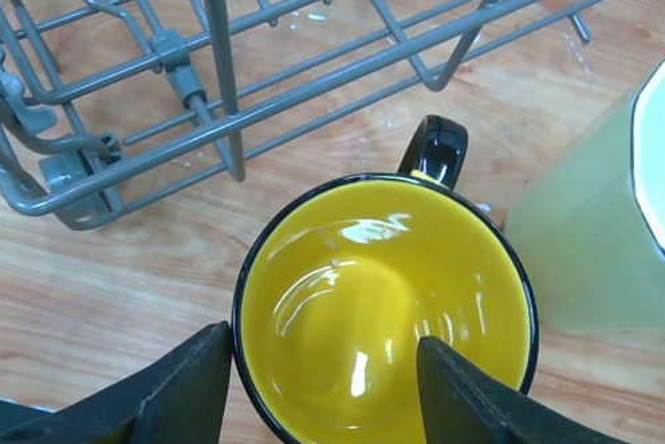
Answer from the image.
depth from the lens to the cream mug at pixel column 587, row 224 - 0.157 m.
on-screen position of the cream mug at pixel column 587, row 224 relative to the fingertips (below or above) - Above.
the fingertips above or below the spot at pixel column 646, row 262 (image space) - Below.
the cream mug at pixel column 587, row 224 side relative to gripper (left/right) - Right.
